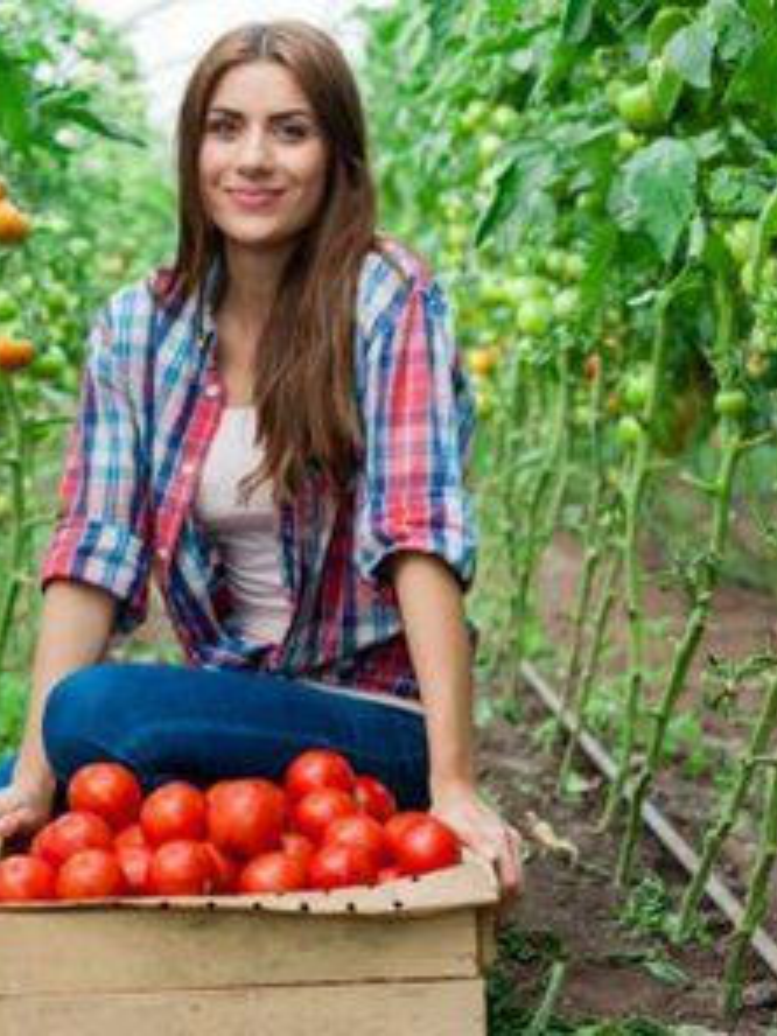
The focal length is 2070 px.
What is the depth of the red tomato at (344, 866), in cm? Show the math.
Edges: (308, 876), (379, 868)
Actual size ≈ 7.4 cm
Apparent size = √((379 - 308)² + (876 - 868)²) = 71 px
Distance from the camera = focal length × actual size / apparent size = 2070 × 7.4 / 71 = 215.7 cm
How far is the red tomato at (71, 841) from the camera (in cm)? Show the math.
Edges: (31, 852), (107, 822)
Actual size ≈ 8.9 cm
Apparent size = √((107 - 31)² + (852 - 822)²) = 82 px
Distance from the camera = focal length × actual size / apparent size = 2070 × 8.9 / 82 = 224.7 cm
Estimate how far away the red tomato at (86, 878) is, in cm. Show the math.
Edges: (56, 879), (124, 879)
Actual size ≈ 7.1 cm
Apparent size = 124 - 56 = 68 px
Distance from the camera = focal length × actual size / apparent size = 2070 × 7.1 / 68 = 216.1 cm
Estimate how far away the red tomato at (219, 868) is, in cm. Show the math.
Edges: (213, 843), (222, 894)
Actual size ≈ 5.7 cm
Apparent size = √((222 - 213)² + (894 - 843)²) = 52 px
Distance from the camera = focal length × actual size / apparent size = 2070 × 5.7 / 52 = 226.9 cm
